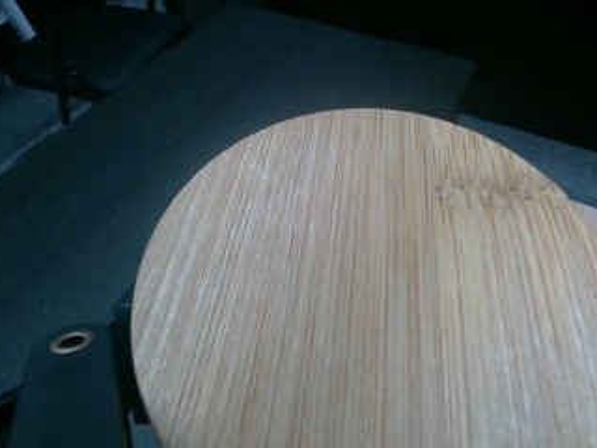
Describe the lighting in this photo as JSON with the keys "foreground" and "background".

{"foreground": "brightly lit", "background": "dim, with very dark areas"}

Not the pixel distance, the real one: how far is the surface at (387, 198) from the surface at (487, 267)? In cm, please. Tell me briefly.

Around 2.2 cm, point to point.

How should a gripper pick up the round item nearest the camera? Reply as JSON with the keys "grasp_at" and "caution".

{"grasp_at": "the exposed curved rim", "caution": "grip firmly but gently, as the flat face offers little to hold and could be scratched"}

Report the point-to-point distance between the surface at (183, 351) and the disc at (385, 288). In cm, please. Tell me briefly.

Close to 3.4 cm.

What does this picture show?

A round, light-coloured wooden disc with a striped grain is close to the camera, above a dark surface in a dim room, with part of a dark gripper at the lower left.

